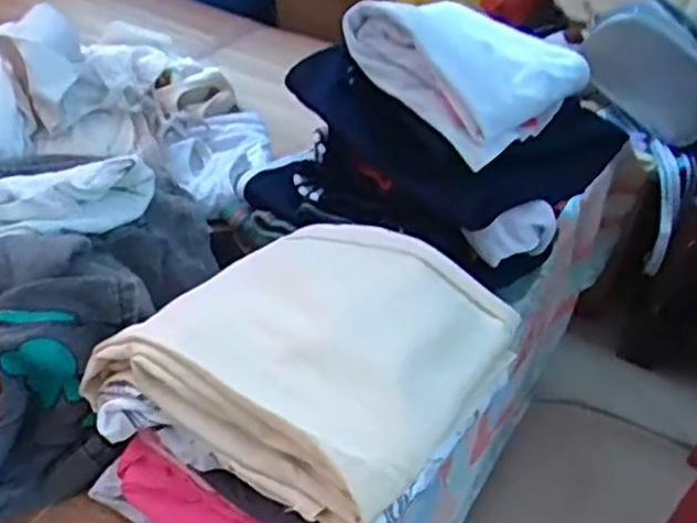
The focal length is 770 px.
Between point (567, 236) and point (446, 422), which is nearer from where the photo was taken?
point (446, 422)

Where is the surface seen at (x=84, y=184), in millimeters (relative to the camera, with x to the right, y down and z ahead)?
(-213, -62, 619)

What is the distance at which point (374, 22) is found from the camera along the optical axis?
65.1cm

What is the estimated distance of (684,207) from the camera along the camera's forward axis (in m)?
1.069

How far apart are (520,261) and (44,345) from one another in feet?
1.412

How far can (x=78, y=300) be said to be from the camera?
0.521m

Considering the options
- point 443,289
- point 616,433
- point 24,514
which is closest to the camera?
point 24,514

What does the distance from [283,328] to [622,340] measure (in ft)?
3.038

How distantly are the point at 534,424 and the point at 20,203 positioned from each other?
31.96 inches

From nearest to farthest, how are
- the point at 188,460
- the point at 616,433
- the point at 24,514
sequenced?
the point at 188,460 → the point at 24,514 → the point at 616,433

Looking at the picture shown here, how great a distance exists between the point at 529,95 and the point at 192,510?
435 millimetres

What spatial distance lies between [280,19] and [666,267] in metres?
0.809

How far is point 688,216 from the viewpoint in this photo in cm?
104.7

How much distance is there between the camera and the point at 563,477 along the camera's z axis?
3.768 feet

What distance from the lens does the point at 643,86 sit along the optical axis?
1.205 meters

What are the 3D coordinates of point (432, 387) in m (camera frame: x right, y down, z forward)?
(0.055, 0.083, 0.505)

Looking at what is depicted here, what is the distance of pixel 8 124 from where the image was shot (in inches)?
30.54

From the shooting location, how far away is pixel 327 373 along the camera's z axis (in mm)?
469

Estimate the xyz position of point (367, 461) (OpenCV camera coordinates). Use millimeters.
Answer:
(10, 112, 424)

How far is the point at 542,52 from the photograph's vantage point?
29.25 inches

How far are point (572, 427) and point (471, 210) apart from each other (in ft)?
1.907

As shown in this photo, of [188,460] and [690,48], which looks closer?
[188,460]

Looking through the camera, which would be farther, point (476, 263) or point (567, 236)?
point (567, 236)
